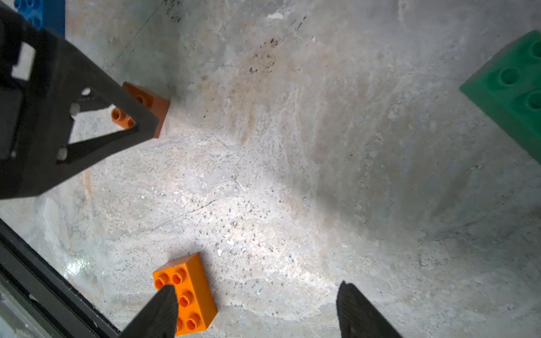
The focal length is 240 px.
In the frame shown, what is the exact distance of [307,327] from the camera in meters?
0.182

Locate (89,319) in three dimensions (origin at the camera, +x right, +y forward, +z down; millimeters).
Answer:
(-176, 225, 136)

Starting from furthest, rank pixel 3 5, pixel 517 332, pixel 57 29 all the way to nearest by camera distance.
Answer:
pixel 57 29 → pixel 517 332 → pixel 3 5

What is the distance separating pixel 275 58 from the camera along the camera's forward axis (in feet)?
0.562

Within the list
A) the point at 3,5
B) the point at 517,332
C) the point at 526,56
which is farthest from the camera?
the point at 517,332

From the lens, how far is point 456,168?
0.511 ft

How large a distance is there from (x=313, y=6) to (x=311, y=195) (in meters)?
0.120

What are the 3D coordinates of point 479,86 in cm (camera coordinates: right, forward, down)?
(10.9, 13.6, -4.1)

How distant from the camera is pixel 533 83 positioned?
0.420ft

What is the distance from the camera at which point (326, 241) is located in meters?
0.174

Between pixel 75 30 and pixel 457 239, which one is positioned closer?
pixel 457 239

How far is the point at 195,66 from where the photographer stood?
184mm

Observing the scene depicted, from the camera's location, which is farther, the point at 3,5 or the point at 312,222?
the point at 312,222

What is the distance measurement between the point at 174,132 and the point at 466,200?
20.3 cm

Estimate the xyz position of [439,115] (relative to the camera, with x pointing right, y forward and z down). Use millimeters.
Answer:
(101, 155, -30)

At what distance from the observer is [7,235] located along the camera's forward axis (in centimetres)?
24.0

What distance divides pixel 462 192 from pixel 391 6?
11.4 cm

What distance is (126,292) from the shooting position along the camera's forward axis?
213 mm

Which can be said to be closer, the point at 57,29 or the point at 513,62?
the point at 513,62

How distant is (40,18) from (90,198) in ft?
0.500

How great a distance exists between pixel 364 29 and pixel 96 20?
0.223 m

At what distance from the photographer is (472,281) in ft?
0.521

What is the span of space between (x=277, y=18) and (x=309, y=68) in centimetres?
4.1
